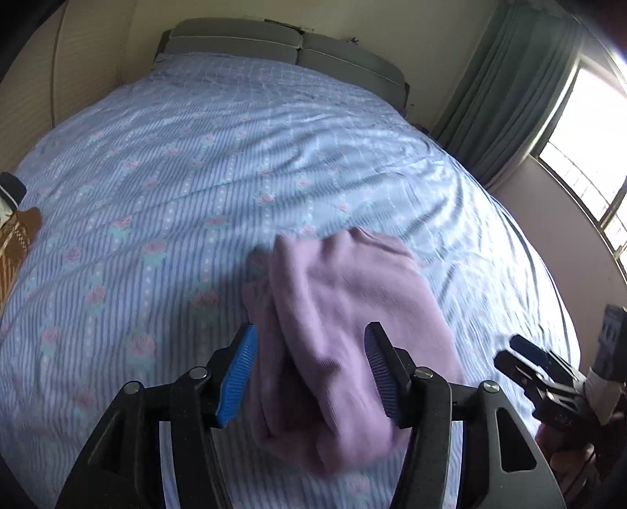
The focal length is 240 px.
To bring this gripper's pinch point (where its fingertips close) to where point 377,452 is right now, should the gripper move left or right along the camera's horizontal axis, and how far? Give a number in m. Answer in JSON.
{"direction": "right", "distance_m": 0.039}

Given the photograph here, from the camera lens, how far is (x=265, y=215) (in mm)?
246

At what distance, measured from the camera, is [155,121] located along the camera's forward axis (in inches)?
13.07

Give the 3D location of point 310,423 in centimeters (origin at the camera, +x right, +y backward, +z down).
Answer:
(0.0, -11.9, 9.2)

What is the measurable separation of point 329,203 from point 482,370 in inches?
11.68

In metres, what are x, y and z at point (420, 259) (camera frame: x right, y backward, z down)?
(0.151, -0.305, -0.009)

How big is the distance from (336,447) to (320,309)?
8.8 cm

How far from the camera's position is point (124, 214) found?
7.69 inches

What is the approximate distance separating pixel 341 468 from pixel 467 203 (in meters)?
0.699

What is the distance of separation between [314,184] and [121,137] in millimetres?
352

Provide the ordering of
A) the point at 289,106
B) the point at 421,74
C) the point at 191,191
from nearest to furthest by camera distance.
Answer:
the point at 191,191 < the point at 289,106 < the point at 421,74

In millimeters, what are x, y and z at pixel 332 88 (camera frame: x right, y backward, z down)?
(119, -1001, -925)

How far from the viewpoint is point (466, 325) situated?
0.267 meters

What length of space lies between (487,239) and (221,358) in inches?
23.69

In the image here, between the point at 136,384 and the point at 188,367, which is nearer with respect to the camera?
the point at 136,384

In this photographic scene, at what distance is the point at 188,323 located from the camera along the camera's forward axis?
0.539 ft

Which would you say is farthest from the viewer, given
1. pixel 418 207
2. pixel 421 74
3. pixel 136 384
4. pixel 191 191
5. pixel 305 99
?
pixel 421 74

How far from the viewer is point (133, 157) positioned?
0.255 metres

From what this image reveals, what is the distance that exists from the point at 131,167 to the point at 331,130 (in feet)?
1.431

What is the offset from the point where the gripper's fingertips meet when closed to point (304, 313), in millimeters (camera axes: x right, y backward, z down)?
(-3, -10, -7)

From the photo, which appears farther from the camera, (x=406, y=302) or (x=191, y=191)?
(x=191, y=191)

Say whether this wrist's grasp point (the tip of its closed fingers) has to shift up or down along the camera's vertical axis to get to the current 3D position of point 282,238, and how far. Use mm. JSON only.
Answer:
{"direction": "up", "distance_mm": 54}

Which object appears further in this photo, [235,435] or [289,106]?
[289,106]

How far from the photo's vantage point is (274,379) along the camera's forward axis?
130 mm

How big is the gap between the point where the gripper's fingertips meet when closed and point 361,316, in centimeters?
5.2

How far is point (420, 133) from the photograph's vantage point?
1.221 m

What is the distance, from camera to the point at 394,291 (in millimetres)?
184
